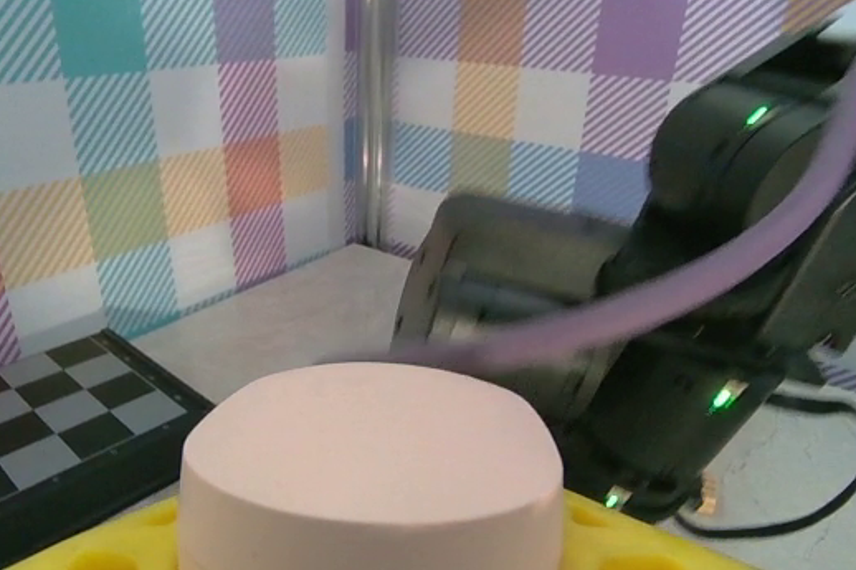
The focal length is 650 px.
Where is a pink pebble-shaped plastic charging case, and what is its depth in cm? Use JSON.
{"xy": [369, 526], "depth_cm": 5.3}
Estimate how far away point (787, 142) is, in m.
0.171
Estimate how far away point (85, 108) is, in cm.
59.4
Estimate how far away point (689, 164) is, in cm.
20.4
